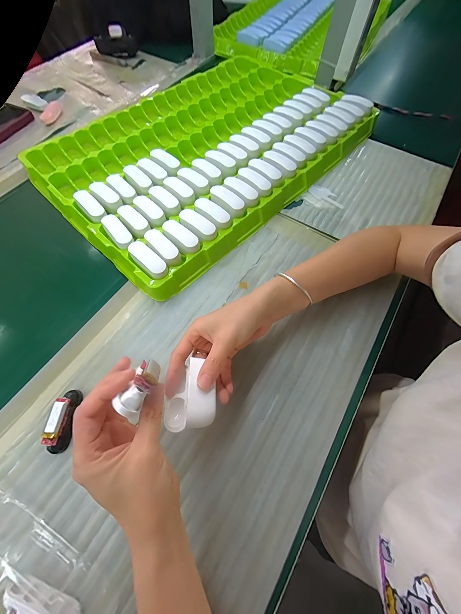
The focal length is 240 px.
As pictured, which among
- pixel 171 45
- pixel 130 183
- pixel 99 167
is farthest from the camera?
pixel 171 45

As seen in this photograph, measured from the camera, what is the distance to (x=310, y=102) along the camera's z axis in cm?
47.7

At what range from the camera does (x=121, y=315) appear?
31.9 cm

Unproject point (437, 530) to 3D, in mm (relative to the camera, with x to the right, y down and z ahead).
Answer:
(151, 163, 173)

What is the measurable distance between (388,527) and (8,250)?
2.442ft

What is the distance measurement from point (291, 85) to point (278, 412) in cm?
69.2

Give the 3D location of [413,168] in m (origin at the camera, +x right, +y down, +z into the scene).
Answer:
(0.346, -0.261, 0.448)

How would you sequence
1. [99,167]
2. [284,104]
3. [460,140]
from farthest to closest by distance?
[460,140]
[284,104]
[99,167]

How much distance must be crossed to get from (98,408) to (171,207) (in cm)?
29.4

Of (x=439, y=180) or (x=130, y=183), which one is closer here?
(x=130, y=183)

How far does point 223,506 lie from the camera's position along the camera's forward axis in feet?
0.759

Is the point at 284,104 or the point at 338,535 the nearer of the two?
the point at 338,535

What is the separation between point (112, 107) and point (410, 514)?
2.679 feet

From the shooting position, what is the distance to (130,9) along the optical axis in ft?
2.290

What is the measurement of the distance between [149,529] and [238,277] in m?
0.276

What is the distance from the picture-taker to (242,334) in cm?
23.7

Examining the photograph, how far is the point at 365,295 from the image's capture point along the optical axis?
327 mm

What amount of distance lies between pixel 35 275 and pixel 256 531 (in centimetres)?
64.8

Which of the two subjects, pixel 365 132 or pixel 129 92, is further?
pixel 129 92

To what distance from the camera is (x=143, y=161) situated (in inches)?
16.07

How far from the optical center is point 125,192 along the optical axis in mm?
380

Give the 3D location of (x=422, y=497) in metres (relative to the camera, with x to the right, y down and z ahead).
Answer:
(0.154, 0.153, 0.191)

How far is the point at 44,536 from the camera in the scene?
220mm
